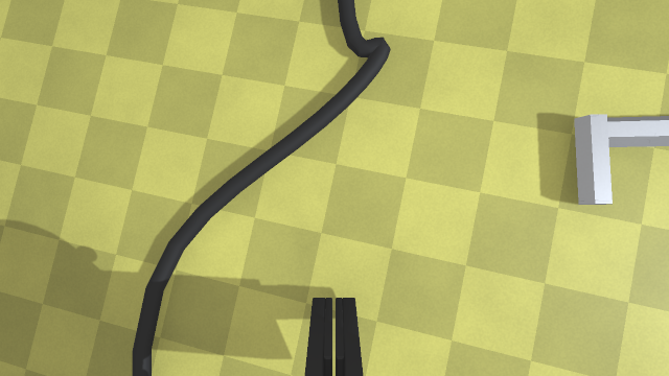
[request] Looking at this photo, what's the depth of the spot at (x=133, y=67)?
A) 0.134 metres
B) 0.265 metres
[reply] A
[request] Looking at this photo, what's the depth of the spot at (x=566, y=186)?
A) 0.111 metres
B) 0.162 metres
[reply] A
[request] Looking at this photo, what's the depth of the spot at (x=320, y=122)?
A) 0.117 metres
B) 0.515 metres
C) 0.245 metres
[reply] A
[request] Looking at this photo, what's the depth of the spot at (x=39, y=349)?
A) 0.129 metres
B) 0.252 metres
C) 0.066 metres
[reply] A
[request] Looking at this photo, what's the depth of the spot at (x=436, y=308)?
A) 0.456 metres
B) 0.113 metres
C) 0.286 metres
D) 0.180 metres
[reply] B
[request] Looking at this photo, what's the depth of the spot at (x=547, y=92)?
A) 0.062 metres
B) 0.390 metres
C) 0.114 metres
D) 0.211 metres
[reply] C
